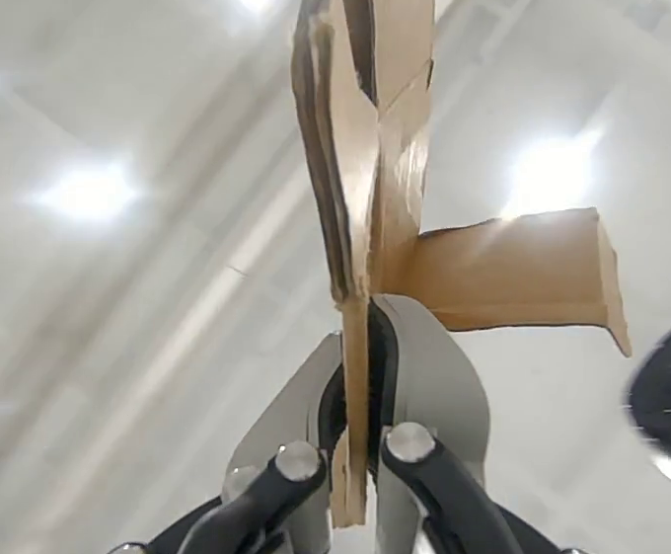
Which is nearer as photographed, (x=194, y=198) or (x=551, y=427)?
(x=551, y=427)

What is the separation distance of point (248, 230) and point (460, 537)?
379.4 centimetres

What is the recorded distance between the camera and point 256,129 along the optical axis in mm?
4356

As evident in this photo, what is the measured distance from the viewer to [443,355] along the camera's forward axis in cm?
10.5

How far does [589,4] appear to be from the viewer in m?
3.77

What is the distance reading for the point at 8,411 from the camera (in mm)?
3990

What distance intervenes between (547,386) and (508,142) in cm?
195.1

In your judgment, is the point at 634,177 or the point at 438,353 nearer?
the point at 438,353

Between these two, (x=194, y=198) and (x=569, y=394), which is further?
(x=194, y=198)

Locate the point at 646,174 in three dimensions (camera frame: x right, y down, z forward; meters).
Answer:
(2.362, -0.764, 3.635)

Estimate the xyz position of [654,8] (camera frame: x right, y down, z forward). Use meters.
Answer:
(2.442, -2.038, 3.745)

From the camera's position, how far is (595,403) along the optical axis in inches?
147.68

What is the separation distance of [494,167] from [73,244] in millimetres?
3501

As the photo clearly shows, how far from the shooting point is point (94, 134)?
4.14 m

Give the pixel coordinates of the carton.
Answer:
[369, 157]

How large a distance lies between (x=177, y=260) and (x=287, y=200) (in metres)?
1.28

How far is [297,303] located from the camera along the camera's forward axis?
4.25 metres

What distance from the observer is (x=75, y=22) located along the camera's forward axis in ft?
13.68
